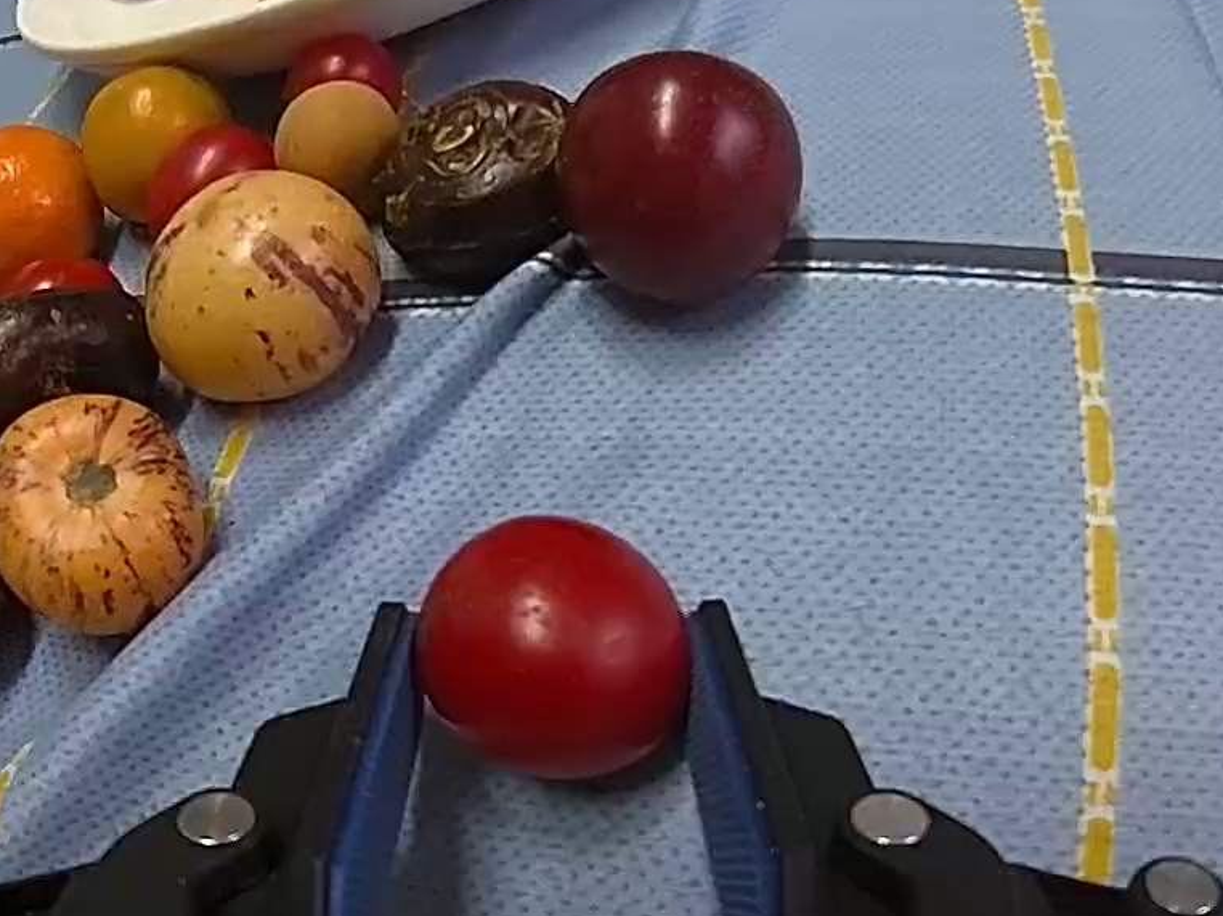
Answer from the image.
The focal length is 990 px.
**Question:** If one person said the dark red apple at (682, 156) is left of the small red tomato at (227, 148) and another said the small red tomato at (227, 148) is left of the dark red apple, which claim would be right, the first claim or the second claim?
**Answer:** The second claim.

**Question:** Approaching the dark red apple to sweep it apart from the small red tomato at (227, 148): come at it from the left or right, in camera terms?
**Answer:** Left.

